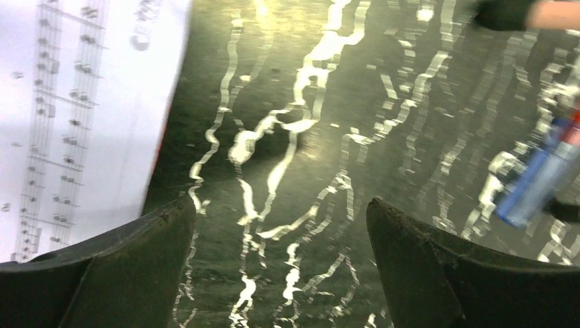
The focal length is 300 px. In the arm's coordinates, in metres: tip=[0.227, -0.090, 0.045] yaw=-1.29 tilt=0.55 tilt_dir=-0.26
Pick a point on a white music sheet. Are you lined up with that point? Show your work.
White music sheet: pixel (91, 51)
Where the gripper would land: (263, 174)
Gap right in the picture ≈ -0.074 m
Gap up in the picture ≈ 0.071 m
Picture right, in the arm's axes = (cos(yaw), sin(yaw)) = (cos(-1.29), sin(-1.29)) = (0.277, -0.961)
Picture up, in the arm's axes = (-sin(yaw), cos(yaw)) = (0.961, 0.277)
Move = gap right × picture right + gap up × picture up = -0.074 × (0.277, -0.961) + 0.071 × (0.961, 0.277) = (0.048, 0.091) m
Target = tip + move = (0.227, -0.090) + (0.048, 0.091) = (0.275, 0.001) m
Length of the move = √(0.048² + 0.091²) = 0.103 m
Lined up (within 0.02 m)? 0.103 ≥ 0.02, so no
